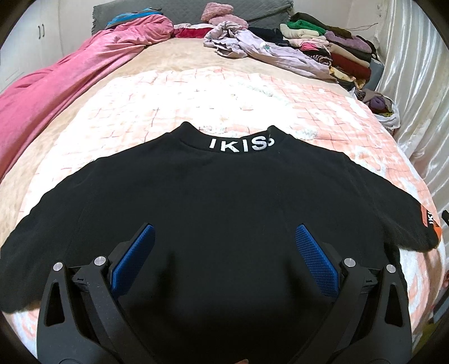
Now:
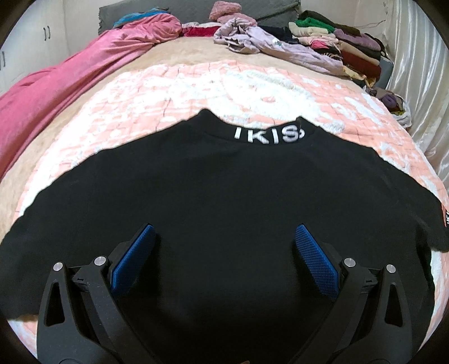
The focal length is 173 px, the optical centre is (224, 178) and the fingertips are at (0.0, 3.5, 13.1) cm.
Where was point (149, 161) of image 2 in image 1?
[139, 168]
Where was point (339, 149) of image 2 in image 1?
[308, 155]
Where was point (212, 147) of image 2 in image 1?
[191, 156]
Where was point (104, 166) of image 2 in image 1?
[102, 172]
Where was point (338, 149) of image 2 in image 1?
[307, 155]
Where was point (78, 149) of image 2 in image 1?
[78, 155]
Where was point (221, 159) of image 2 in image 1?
[197, 166]
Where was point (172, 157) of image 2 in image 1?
[157, 164]
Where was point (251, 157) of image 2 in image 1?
[223, 164]
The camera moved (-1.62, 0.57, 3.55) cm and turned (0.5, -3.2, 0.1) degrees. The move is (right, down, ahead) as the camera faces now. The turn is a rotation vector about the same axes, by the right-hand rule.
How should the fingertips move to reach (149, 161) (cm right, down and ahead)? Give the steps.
In image 1: (139, 168)
Lens distortion: small
With the camera's turn undone = (139, 168) rotated by (-0.5, 3.2, -0.1) degrees = (151, 170)
Disparity in y = 170 - 161 = 9 px, too small to triangulate
Depth by eye ≈ 14.2 cm
Right of the camera ≈ -6.7 cm
Down from the camera ≈ -1.4 cm
From the fingertips = (right, down, depth) - fingertips = (-6.7, -1.4, 14.2) - (0.0, 3.5, 13.1) = (-6.7, -4.9, 1.1) cm
Between the fingers? no
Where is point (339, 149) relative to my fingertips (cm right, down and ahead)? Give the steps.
In image 1: (308, 155)
Lens distortion: too large to triangulate
Depth by eye ≈ 17.8 cm
Right of the camera ≈ 14.3 cm
Down from the camera ≈ -3.5 cm
From the fingertips = (right, down, depth) - fingertips = (14.3, -3.5, 17.8) - (0.0, 3.5, 13.1) = (14.3, -7.0, 4.7) cm
Between the fingers? no
